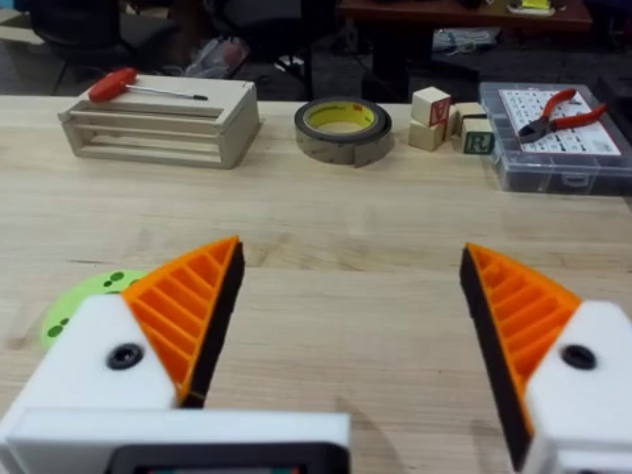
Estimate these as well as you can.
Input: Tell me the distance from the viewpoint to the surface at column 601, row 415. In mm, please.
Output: 103
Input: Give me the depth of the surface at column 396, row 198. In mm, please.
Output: 473
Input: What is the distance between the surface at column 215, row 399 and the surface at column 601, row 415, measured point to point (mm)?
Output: 258
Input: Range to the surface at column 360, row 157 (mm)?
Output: 514
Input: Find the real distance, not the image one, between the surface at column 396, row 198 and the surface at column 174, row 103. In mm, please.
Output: 260
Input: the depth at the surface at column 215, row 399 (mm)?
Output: 318
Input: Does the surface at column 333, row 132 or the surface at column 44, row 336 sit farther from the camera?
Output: surface at column 333, row 132
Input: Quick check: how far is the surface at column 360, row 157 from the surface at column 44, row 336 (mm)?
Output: 329
